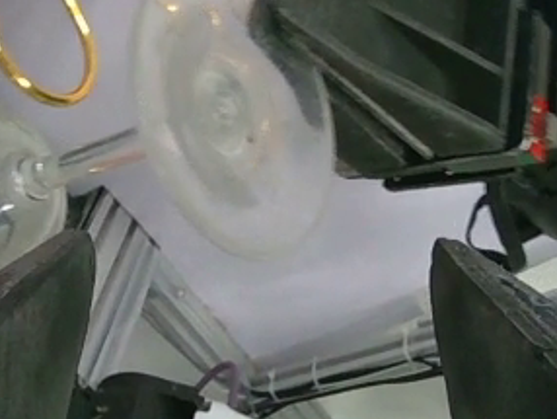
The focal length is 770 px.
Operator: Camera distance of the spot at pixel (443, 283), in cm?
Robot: 14.4cm
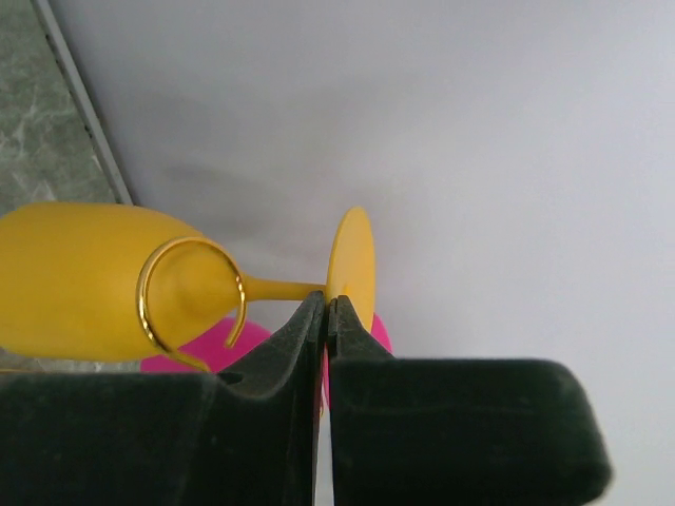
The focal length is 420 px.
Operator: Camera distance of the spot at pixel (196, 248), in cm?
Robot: 19.1cm
